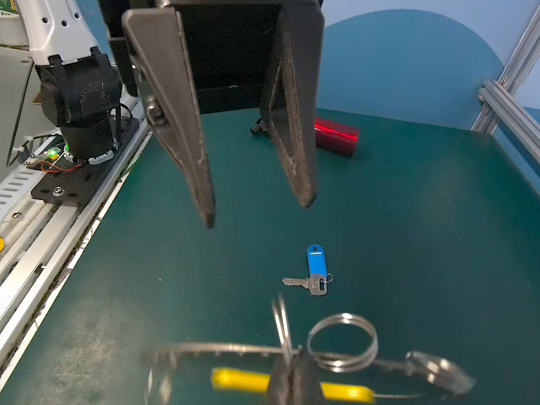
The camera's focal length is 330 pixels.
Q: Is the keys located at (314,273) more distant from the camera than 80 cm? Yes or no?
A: No
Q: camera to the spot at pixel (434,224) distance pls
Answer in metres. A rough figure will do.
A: Approximately 0.51 m
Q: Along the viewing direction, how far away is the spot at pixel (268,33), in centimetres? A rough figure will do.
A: Approximately 15 cm
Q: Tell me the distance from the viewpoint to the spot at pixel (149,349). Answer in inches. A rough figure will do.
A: Approximately 13 in
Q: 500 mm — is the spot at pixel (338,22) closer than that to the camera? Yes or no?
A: No
